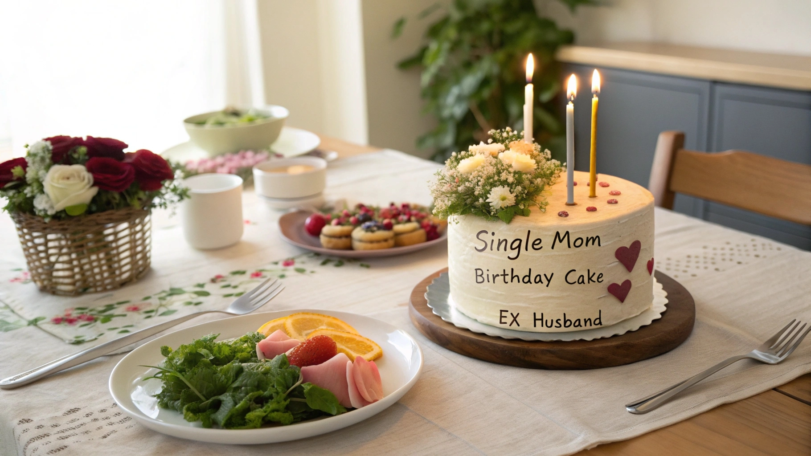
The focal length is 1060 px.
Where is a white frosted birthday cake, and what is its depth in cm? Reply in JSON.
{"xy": [546, 246], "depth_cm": 94.4}
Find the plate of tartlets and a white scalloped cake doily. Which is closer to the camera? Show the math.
Plate of tartlets: at (365, 231), depth ≈ 123.7 cm
White scalloped cake doily: at (470, 324), depth ≈ 99.2 cm
Compare the depths: 99.2 < 123.7
Answer: white scalloped cake doily
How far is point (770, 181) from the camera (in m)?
1.334
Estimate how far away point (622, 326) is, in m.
0.974
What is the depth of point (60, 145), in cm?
112.5
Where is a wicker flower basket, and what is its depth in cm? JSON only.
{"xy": [86, 250], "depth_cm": 112.6}
